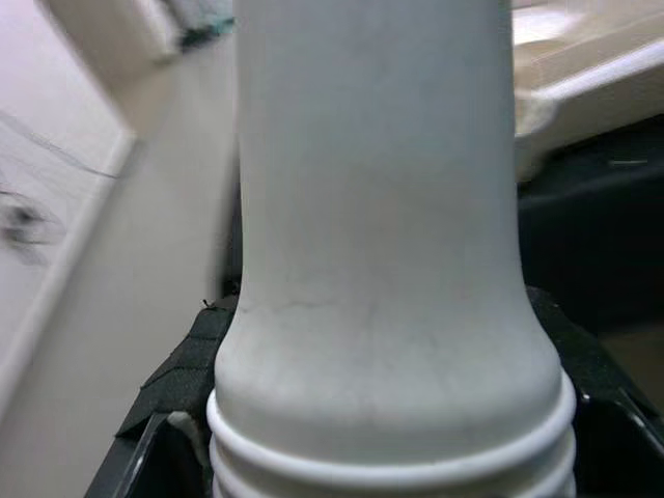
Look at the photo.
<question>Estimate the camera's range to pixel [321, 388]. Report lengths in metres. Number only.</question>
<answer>0.055</answer>
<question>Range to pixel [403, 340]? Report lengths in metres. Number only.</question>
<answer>0.056</answer>
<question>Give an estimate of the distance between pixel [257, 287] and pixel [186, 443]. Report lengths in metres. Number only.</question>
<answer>0.025</answer>
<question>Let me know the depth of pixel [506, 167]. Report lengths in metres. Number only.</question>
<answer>0.061</answer>
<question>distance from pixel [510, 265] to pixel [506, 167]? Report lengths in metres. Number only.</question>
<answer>0.014</answer>
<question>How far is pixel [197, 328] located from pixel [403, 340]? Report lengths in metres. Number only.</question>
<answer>0.038</answer>
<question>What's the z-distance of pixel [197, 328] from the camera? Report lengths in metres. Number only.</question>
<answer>0.075</answer>
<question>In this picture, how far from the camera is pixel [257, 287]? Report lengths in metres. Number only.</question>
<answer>0.060</answer>
